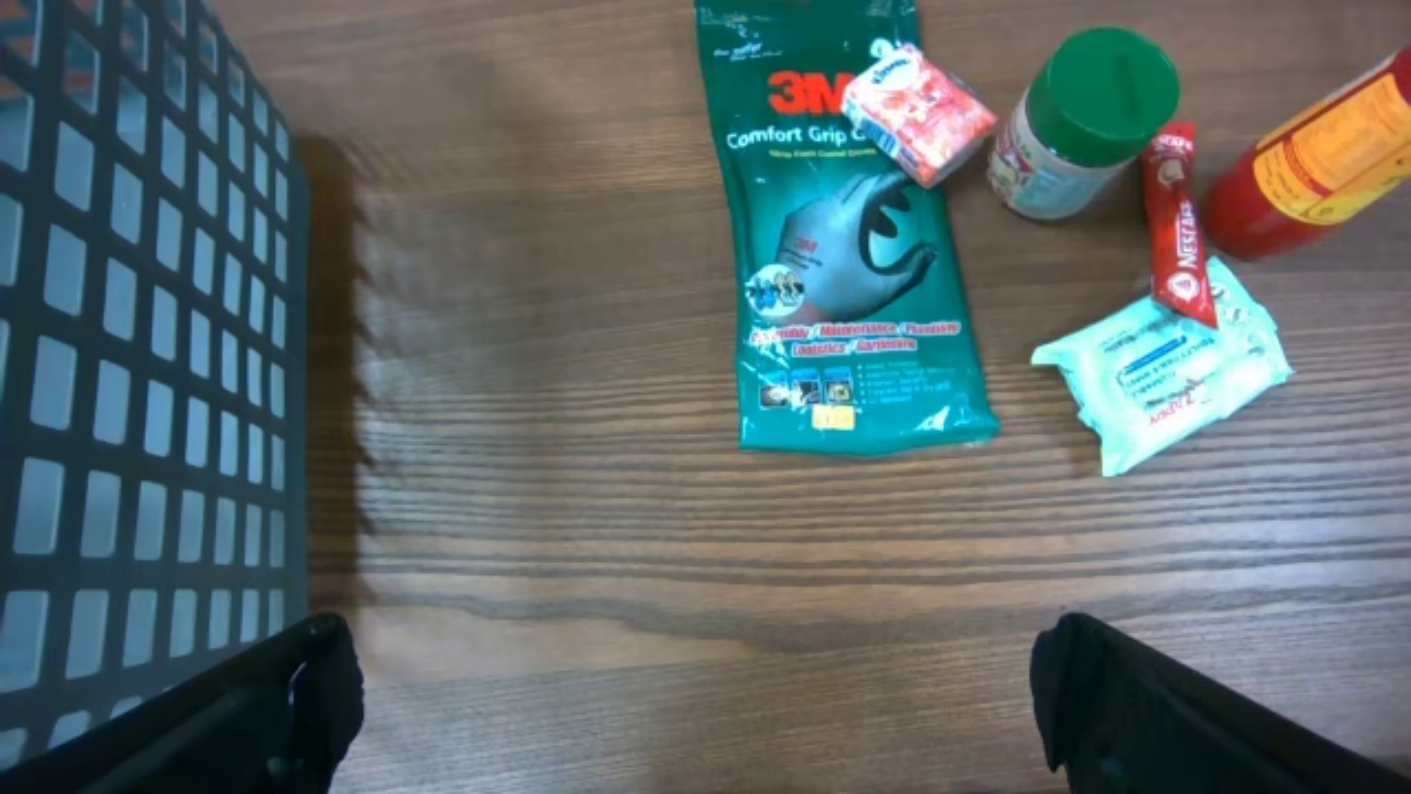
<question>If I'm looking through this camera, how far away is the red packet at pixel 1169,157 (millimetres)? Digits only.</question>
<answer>414</answer>
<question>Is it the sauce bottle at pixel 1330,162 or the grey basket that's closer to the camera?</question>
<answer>grey basket</answer>
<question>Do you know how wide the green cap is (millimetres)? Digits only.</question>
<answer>71</answer>
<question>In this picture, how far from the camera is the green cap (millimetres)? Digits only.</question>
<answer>348</answer>
